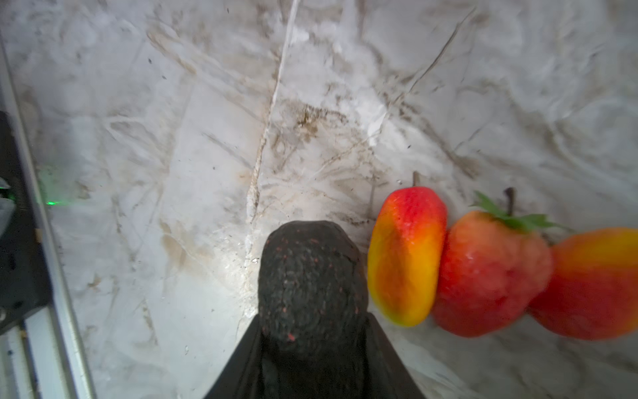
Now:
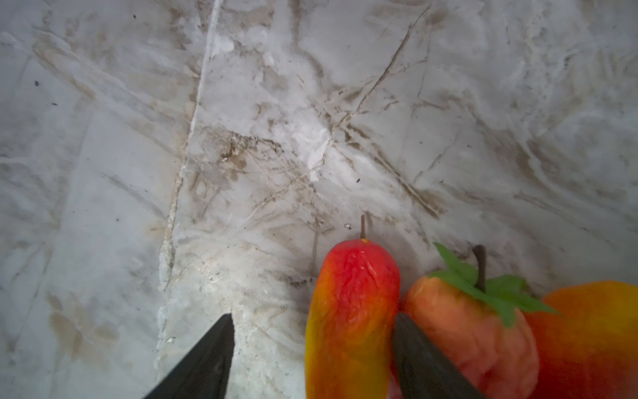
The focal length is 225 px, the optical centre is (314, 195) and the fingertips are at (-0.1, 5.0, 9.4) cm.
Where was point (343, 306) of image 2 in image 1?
[405, 227]
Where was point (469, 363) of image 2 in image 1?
[498, 262]
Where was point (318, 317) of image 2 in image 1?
[383, 236]
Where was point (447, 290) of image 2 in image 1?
[483, 216]
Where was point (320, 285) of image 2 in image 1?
[383, 216]
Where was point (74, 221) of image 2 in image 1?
[180, 167]
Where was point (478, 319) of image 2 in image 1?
[506, 234]
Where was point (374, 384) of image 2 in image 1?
[428, 279]
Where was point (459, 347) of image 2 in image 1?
[491, 251]
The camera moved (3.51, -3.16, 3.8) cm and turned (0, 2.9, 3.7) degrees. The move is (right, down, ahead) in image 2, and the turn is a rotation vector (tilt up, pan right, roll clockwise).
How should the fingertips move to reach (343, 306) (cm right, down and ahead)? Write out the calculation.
Same point in image 1: (405, 227)
Lens distortion: small
Without the rotation = (405, 227) rotated by (0, -2.9, -3.7) degrees = (394, 221)
Disparity in y = 221 − 306 = -85 px
Pixels from centre = 221 − 195 = 26 px
Depth = (focal length × move down − pixels from centre × move ahead) / disparity = (225 × (-3.16) − 26 × 3.8) / (-85) = (-711 − 98.8) / (-85) = -809.8 / (-85) = 9.5 cm
Right of the camera ≈ 1.2 cm
Down from the camera ≈ 4.4 cm
Offset = (right, down, depth) − fingertips = (1.2, 4.4, 9.5) − (-0.1, 5.0, 9.4) = (1.3, -0.6, 0.1) cm
Between the fingers? yes
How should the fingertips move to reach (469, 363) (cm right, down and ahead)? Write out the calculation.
Same point in image 1: (498, 262)
Lens distortion: small
Without the rotation = (498, 262) rotated by (0, -2.9, -3.7) degrees = (483, 248)
Disparity in y = 248 − 363 = -115 px
Pixels from centre = 248 − 195 = 53 px
Depth = (focal length × move down − pixels from centre × move ahead) / disparity = (225 × (-3.16) − 53 × 3.8) / (-115) = (-711 − 201.4) / (-115) = -912.4 / (-115) = 7.9 cm
Right of the camera ≈ 5.5 cm
Down from the camera ≈ 5.6 cm
Offset = (right, down, depth) − fingertips = (5.5, 5.6, 7.9) − (-0.1, 5.0, 9.4) = (5.6, 0.6, -1.5) cm
Between the fingers? no
